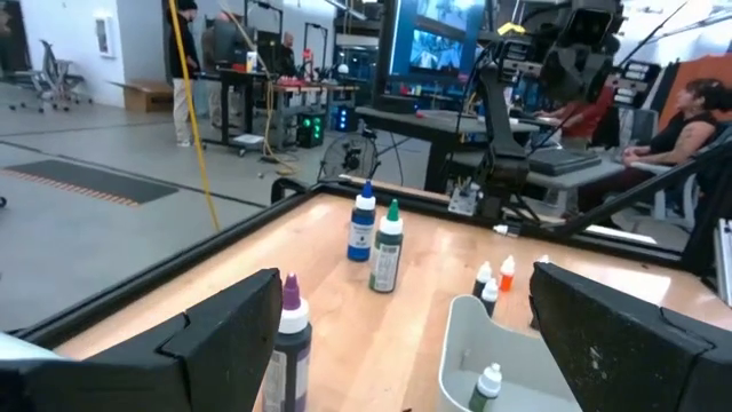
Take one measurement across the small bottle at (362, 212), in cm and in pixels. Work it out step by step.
Real size: about 11.3 cm
Edges: (357, 261), (367, 180)
Size in the image = sqrt((367 - 357)^2 + (261 - 180)^2) = 82 px
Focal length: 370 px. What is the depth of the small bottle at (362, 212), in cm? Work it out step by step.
Distance = focal length * real size / size in the image = 370 * 11.3 / 82 = 51.0 cm
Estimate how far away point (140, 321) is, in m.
0.353
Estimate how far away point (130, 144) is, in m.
3.607
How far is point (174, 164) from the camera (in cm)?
320.4
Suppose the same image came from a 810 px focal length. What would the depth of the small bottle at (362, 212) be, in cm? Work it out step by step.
Distance = focal length * real size / size in the image = 810 * 11.3 / 82 = 111.6 cm
